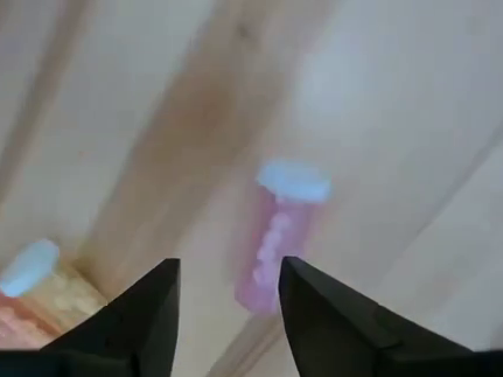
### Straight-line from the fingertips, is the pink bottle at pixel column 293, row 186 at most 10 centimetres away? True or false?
true

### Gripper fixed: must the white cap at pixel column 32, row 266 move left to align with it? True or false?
false

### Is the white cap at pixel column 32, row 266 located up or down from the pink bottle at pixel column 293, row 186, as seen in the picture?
down

